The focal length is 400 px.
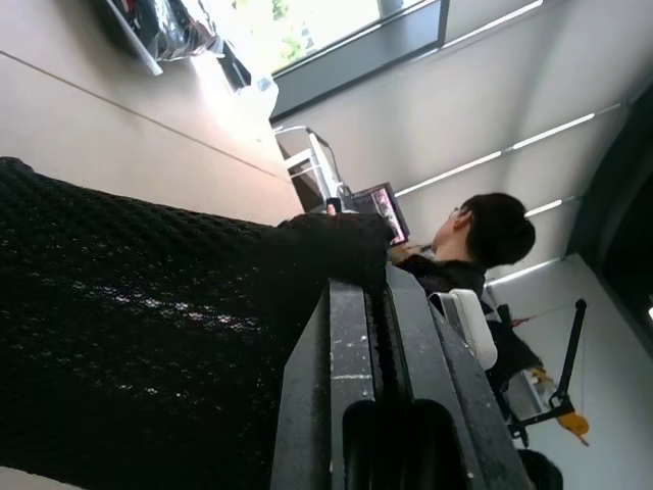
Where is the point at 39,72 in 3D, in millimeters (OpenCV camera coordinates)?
(-172, -103, 236)

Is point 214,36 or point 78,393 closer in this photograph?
point 78,393

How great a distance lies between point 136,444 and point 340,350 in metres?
0.062

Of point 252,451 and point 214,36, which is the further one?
point 214,36

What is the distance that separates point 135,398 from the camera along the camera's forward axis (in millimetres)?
93

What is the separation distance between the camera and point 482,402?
5.9 centimetres

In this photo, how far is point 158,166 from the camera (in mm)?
330

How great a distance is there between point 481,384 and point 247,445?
2.19 inches

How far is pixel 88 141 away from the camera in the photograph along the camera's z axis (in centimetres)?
25.5

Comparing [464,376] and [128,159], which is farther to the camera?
[128,159]

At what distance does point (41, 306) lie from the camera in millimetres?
102

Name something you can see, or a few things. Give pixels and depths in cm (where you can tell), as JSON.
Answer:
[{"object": "seated person", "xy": [490, 235]}, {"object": "pouch", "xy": [123, 327], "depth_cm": 9.9}]

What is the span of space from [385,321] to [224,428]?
47 millimetres

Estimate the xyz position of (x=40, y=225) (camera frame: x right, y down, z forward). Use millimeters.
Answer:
(-79, -6, 109)

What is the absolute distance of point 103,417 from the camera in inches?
3.67

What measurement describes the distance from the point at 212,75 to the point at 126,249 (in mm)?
540

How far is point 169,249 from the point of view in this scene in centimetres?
10.5

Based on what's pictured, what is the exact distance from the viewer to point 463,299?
20.5 centimetres
